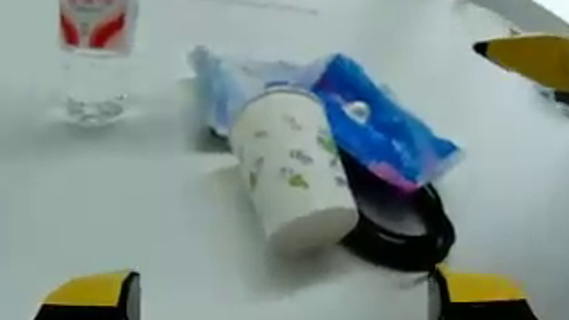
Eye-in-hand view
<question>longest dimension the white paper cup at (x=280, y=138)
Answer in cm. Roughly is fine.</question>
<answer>10 cm</answer>
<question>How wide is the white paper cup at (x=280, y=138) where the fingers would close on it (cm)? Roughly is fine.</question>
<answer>6 cm</answer>
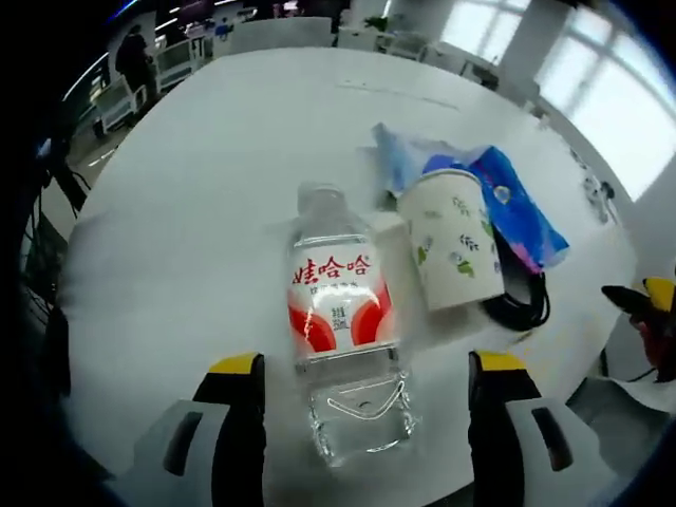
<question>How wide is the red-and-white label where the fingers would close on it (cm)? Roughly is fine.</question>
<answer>4 cm</answer>
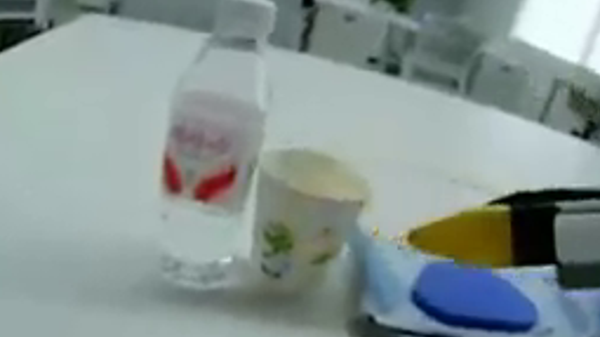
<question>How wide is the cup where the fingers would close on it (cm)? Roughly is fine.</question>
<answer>6 cm</answer>
